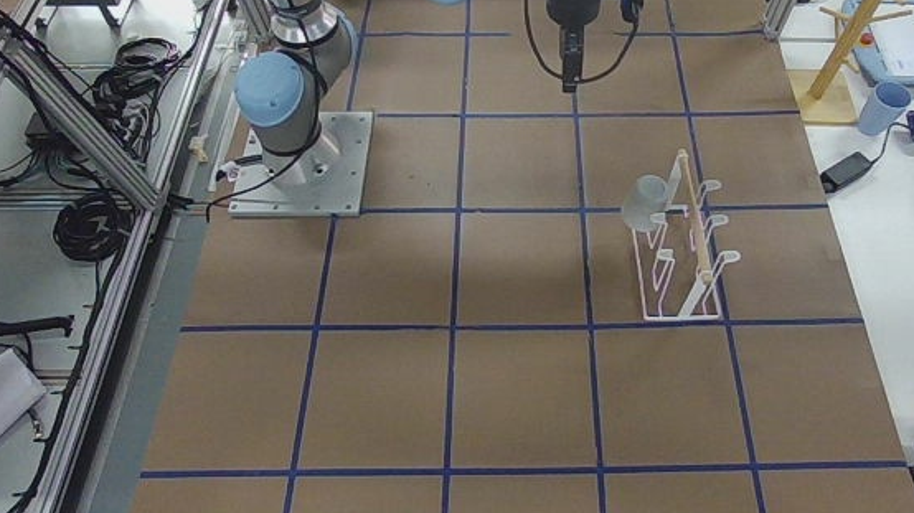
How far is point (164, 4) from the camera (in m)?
2.44
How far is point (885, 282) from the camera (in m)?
1.18
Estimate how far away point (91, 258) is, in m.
1.87
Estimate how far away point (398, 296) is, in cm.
109.2
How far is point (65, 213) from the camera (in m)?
1.91
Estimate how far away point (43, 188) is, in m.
1.98
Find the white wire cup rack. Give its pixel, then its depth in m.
(678, 266), 1.113 m
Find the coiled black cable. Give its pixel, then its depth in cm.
(94, 226), 198.1 cm
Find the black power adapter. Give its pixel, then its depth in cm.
(857, 164), 129.6 cm
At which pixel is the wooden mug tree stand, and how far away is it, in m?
(827, 94), 1.400 m
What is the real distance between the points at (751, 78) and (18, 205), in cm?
222.2
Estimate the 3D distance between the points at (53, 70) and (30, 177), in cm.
68.0
